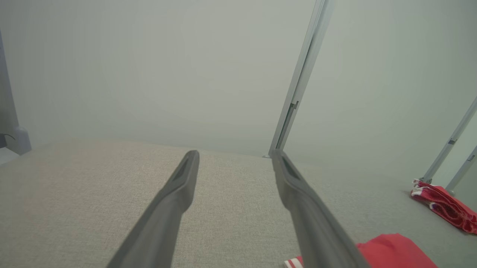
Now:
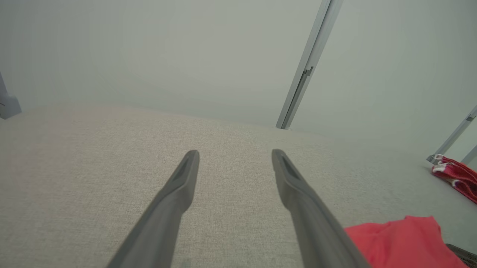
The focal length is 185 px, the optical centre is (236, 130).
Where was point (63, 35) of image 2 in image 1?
[76, 77]
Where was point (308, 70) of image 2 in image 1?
[294, 104]
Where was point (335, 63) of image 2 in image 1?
[319, 97]
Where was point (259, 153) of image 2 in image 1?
[247, 183]
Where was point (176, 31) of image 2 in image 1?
[176, 73]
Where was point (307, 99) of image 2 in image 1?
[296, 129]
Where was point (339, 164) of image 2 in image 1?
[320, 191]
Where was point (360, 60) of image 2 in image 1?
[340, 94]
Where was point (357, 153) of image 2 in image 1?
[339, 180]
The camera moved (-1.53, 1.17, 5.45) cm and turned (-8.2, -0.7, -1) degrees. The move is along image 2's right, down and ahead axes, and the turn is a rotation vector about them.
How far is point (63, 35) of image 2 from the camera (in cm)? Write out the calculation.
In image 1: (76, 77)
Lens distortion: too large to triangulate
Depth by eye ≈ 52.5 cm
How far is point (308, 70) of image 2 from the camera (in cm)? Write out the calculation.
In image 1: (294, 104)
Lens distortion: small
Without the rotation = (294, 104) rotated by (8.2, 0.7, 1) degrees = (299, 77)
Disparity in x = 299 − 308 = -9 px, too small to triangulate
Depth by eye ≈ 70.1 cm
